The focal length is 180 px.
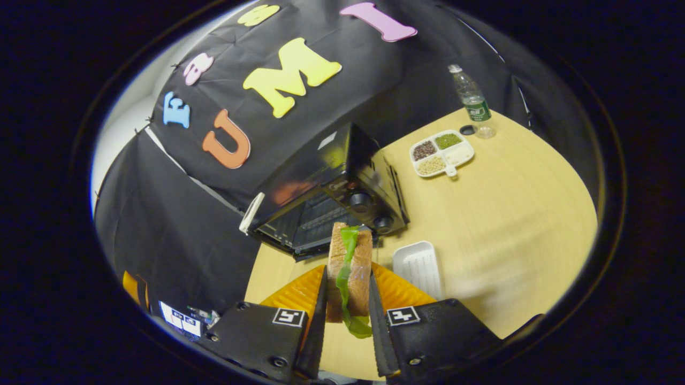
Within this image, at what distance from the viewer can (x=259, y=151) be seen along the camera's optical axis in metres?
0.712

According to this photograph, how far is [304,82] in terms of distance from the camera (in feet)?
1.596

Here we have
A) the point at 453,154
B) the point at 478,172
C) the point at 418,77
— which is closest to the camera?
the point at 478,172

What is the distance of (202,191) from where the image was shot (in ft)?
2.249

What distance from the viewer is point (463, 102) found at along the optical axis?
0.261 metres

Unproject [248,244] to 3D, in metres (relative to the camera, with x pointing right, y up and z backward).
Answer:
(-0.553, -0.320, -0.844)

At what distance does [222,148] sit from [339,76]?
0.688 metres

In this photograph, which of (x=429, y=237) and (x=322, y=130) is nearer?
(x=429, y=237)

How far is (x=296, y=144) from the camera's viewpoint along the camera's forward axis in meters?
0.680

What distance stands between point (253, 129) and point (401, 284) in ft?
2.622

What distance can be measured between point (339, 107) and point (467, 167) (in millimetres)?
482

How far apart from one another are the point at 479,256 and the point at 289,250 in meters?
0.453

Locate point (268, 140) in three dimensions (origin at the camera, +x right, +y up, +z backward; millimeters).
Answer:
(-333, 278, -670)

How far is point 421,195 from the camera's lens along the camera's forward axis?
0.352 m

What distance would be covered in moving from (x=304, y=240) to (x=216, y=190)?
2.893 feet

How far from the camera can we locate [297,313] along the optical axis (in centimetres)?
6.2

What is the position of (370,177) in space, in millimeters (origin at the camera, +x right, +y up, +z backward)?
(42, 34, -272)

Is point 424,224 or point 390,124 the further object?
point 390,124

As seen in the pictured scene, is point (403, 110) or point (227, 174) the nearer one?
point (403, 110)

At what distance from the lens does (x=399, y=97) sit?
490mm

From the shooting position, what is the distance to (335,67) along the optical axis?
17.11 inches

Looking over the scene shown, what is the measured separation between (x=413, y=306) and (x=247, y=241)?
0.993 meters

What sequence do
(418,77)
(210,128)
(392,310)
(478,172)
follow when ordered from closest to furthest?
(392,310)
(478,172)
(418,77)
(210,128)
